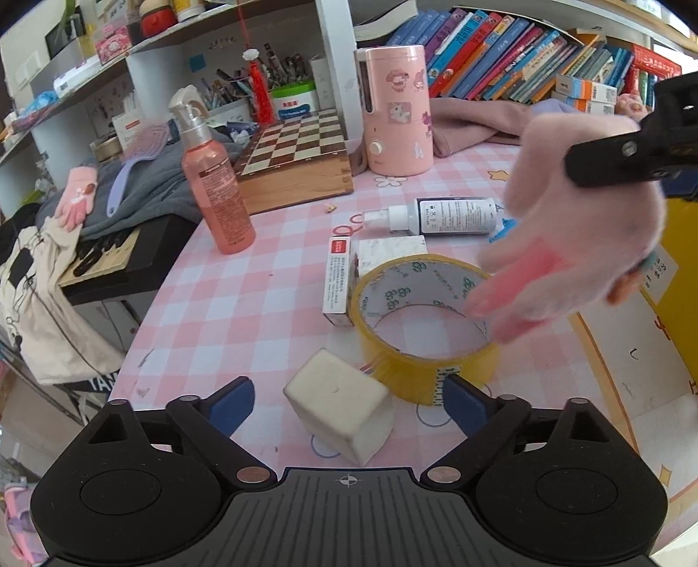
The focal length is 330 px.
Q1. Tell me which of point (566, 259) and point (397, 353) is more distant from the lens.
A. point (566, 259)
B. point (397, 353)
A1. B. point (397, 353)

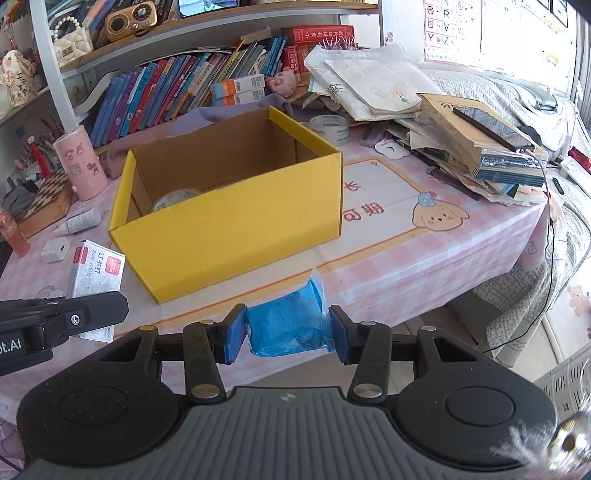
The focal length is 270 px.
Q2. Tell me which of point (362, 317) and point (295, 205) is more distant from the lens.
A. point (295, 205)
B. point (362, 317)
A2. B. point (362, 317)

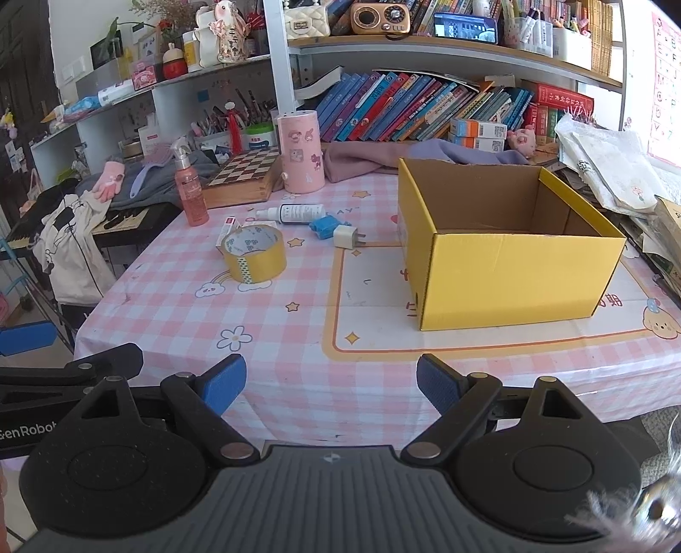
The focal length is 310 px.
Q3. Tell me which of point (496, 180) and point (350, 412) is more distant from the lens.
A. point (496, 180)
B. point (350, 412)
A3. A. point (496, 180)

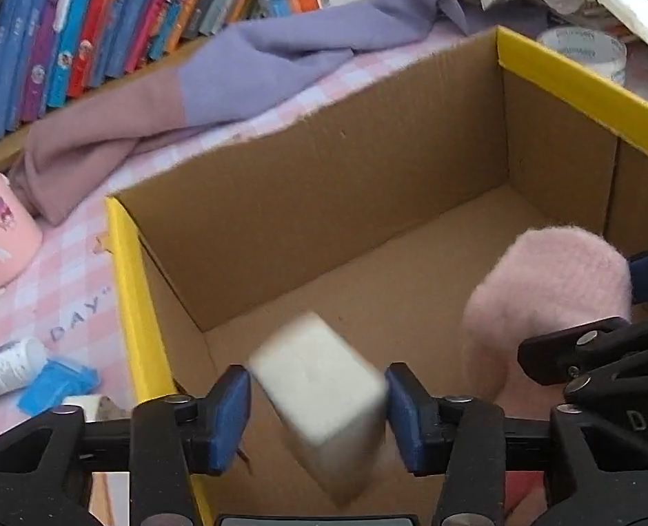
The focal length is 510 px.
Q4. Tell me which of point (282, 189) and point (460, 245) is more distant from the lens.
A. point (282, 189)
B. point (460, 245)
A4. B. point (460, 245)

